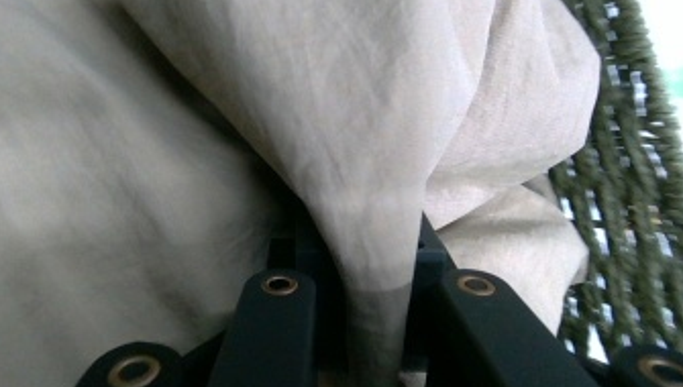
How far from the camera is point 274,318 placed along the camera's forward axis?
0.065 m

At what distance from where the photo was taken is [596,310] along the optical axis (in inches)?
6.88

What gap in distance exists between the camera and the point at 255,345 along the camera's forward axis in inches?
2.34

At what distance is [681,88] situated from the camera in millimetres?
394

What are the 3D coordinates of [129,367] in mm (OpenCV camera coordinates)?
(-28, 23, 57)

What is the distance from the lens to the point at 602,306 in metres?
0.173

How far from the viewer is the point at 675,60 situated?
397 mm

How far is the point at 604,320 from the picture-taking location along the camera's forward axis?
0.567 feet

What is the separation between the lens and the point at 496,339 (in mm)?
63
